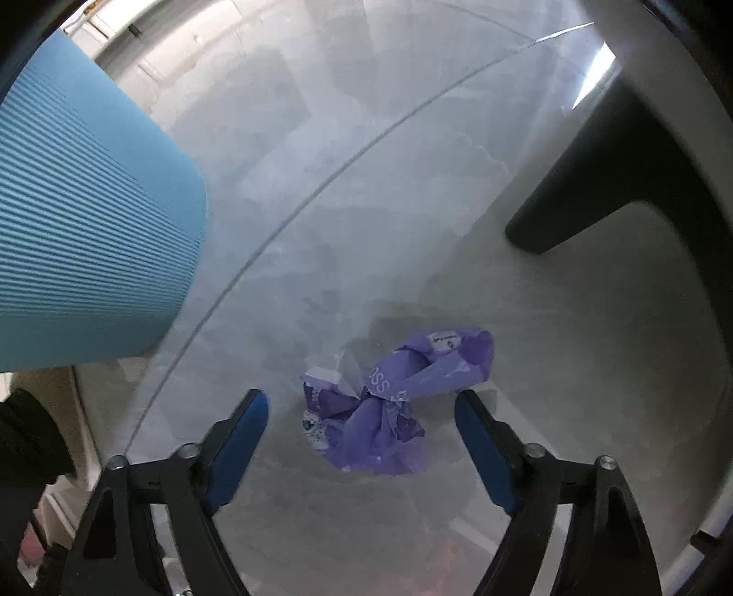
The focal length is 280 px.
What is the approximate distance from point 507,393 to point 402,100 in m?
0.18

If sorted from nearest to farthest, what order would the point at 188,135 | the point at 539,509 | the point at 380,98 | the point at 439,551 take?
the point at 539,509
the point at 439,551
the point at 380,98
the point at 188,135

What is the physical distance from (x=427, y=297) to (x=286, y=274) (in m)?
0.07

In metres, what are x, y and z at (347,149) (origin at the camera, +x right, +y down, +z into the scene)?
(-0.009, -0.096, 0.139)

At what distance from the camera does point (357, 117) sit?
0.462 feet

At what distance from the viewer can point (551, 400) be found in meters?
0.12

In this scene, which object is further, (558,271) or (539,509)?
(558,271)

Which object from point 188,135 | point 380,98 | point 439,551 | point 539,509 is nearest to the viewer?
point 539,509

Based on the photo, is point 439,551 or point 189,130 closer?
point 439,551

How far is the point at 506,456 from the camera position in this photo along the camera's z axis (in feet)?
0.22

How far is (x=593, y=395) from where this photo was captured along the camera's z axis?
113 millimetres

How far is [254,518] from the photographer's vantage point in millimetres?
133

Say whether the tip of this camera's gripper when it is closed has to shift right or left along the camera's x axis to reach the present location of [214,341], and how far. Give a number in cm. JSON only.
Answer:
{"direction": "left", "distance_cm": 8.4}

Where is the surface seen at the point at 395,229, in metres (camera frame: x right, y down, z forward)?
(0.016, -0.044, 0.132)

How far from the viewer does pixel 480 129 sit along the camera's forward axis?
5.10 inches

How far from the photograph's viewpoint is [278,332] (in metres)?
0.14

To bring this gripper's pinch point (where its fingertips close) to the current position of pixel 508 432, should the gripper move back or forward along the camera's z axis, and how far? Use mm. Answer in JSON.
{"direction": "back", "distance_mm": 51}

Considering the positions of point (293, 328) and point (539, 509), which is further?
point (293, 328)

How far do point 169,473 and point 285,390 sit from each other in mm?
81

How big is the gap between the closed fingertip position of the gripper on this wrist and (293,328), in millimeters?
47

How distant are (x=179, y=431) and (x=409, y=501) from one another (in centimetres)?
14.6

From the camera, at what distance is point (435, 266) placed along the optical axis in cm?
12.9

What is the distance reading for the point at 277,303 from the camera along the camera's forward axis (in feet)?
0.45

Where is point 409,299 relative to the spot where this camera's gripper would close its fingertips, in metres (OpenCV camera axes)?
(0.021, -0.046, 0.000)

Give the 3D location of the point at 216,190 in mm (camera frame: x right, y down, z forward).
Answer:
(-95, -84, 151)

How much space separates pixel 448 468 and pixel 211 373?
137mm

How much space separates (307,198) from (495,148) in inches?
4.43
